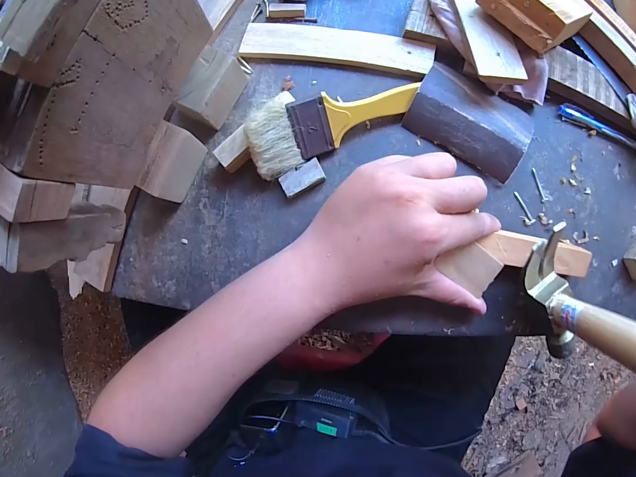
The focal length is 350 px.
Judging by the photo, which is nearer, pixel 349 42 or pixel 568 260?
pixel 568 260

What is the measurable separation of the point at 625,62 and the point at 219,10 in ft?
1.30

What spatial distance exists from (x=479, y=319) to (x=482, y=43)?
0.734 feet

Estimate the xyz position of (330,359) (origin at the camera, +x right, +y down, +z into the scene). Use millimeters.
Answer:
(14, 183, 503)

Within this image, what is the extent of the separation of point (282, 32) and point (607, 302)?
39.0 centimetres

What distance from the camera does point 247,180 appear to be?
0.871ft

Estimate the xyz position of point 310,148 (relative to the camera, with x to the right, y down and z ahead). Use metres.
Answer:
(-0.007, -0.066, 0.249)

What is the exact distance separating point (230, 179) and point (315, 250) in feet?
0.32

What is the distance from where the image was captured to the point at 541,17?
0.18 metres

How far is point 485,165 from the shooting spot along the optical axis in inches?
9.61

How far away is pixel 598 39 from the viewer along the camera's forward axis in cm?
21.2

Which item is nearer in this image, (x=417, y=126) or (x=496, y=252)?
(x=496, y=252)

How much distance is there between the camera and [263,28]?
256 mm

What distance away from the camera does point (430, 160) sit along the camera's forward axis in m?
0.20

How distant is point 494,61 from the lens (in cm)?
20.7

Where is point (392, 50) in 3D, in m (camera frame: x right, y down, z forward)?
(0.053, -0.155, 0.248)

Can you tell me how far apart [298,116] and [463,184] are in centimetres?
12.2

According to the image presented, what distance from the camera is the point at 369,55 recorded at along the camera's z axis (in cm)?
24.9

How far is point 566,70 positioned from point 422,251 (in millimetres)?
229

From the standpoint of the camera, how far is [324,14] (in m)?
0.26
